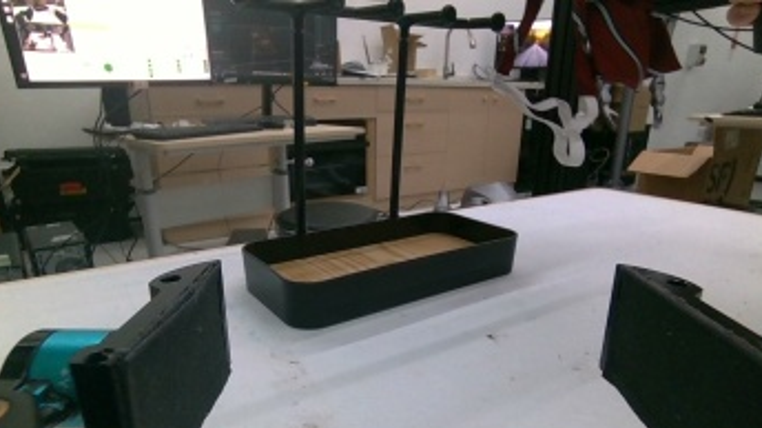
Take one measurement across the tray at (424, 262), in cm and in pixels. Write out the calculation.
True size: about 19.7 cm
Edges: (252, 291), (514, 246)
Size in pixels = sqrt((514 - 252)^2 + (291 - 246)^2) = 266 px
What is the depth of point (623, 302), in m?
0.094
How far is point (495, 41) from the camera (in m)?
3.592
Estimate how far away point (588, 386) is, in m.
0.235
